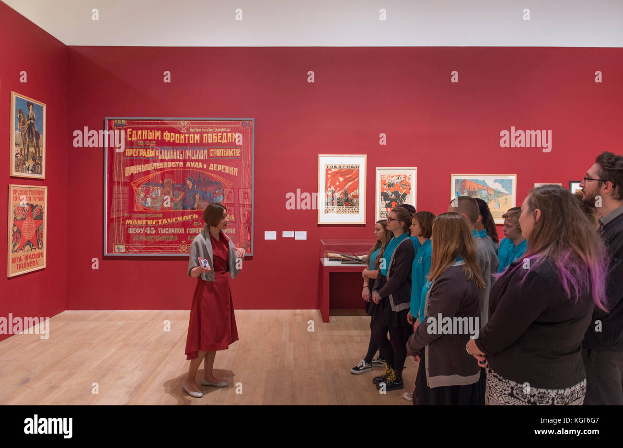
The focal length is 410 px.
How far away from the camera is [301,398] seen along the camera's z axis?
3.75 metres

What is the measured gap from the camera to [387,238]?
431 cm

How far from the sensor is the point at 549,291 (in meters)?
1.73

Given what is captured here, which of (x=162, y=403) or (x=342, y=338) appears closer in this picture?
(x=162, y=403)

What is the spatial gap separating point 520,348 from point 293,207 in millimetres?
5277

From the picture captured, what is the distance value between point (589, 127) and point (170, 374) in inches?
294

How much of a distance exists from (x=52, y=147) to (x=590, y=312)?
7040 millimetres

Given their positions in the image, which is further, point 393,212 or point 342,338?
point 342,338

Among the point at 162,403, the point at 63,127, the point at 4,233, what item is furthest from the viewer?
the point at 63,127

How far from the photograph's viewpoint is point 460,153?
22.8ft

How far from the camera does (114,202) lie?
22.0 feet

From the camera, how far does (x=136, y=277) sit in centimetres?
678

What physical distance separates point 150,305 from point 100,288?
859mm

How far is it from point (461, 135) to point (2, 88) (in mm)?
6648

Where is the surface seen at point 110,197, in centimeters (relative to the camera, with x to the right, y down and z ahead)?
(-328, -44, 670)

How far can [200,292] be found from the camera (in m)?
3.84

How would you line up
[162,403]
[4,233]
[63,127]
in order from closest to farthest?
1. [162,403]
2. [4,233]
3. [63,127]

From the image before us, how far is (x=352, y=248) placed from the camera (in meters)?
6.73

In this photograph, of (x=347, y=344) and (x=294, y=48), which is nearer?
(x=347, y=344)

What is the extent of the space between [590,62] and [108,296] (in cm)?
897

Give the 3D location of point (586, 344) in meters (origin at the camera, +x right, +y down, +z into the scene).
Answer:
(1.49, 0.65, 2.23)

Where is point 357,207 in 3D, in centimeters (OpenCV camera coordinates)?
(78, -27, 691)

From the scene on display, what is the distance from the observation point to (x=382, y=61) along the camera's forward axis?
686 centimetres
